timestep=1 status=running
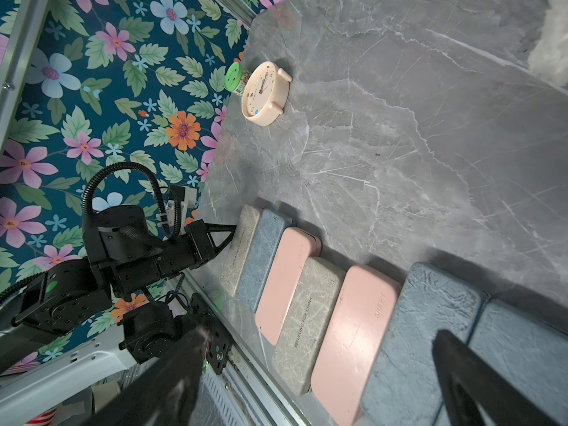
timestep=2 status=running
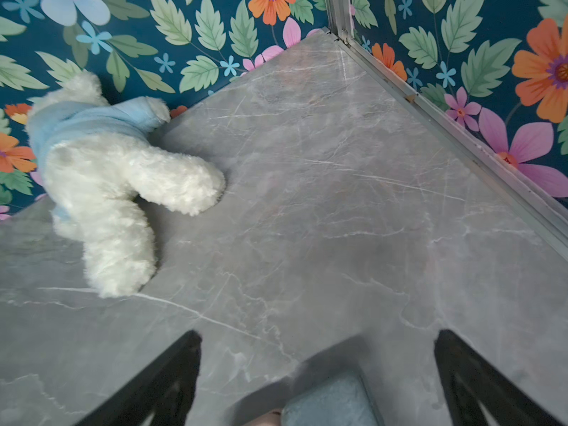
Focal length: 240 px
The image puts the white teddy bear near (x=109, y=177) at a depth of 27.6 cm.
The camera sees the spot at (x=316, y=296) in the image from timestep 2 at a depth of 23.3 cm.
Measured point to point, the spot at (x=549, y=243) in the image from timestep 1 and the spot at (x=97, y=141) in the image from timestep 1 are 85.5 cm apart.
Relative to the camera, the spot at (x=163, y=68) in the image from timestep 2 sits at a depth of 39.6 cm.
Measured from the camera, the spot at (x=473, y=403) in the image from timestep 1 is 6.9 cm away.
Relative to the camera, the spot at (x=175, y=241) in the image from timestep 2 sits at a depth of 31.5 cm.
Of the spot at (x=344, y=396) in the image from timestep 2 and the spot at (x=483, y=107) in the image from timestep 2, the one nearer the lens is the spot at (x=344, y=396) in the image from timestep 2.
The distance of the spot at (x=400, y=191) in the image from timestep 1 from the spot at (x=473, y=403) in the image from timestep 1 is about 25.0 cm.
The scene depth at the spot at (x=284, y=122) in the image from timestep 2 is 35.0 cm.
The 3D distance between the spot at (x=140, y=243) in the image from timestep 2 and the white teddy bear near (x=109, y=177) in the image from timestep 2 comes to 7.3 cm.
